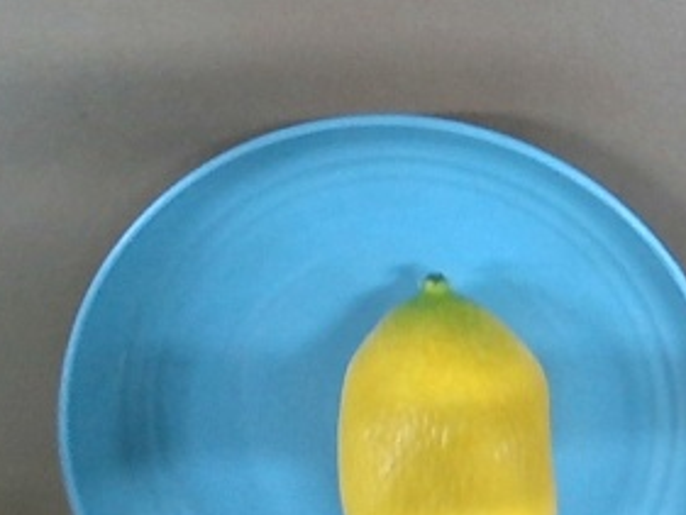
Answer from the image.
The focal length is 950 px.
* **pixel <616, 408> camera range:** 28cm
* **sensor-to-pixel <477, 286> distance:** 28cm
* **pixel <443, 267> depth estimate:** 28cm
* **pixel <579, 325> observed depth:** 27cm
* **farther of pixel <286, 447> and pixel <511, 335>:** Pixel <286, 447>
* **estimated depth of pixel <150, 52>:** 29cm
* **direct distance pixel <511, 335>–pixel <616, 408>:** 5cm
